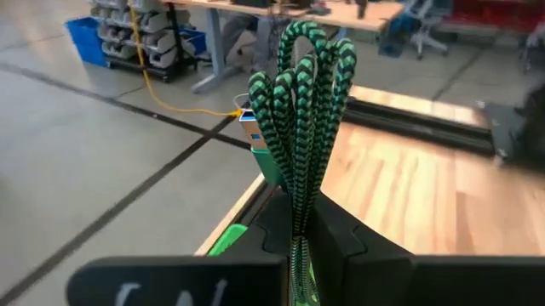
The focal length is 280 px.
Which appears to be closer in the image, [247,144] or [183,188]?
[183,188]

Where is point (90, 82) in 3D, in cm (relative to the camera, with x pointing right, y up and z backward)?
(-183.6, 72.8, -272.5)

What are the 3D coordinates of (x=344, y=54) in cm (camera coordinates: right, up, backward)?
(2.0, 2.9, -7.9)

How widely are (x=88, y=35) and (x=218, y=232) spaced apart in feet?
11.346

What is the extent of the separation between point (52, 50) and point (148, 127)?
8.103ft

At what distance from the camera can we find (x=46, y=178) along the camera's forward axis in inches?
65.31

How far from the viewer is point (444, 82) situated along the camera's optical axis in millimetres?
2786

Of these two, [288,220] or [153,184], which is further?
[153,184]

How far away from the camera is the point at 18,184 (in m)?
1.616

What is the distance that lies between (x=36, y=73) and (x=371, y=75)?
138.93 inches

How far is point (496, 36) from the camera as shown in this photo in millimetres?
3569

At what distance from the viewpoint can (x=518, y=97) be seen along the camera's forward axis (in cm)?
252.5

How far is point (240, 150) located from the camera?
1878mm

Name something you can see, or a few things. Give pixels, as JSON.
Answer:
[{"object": "green braided cable", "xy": [303, 127]}]

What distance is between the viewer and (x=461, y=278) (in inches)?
1.38

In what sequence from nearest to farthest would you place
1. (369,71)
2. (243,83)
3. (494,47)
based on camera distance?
1. (243,83)
2. (369,71)
3. (494,47)

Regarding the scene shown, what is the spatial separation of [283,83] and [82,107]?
2831mm

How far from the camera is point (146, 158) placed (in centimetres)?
181.8
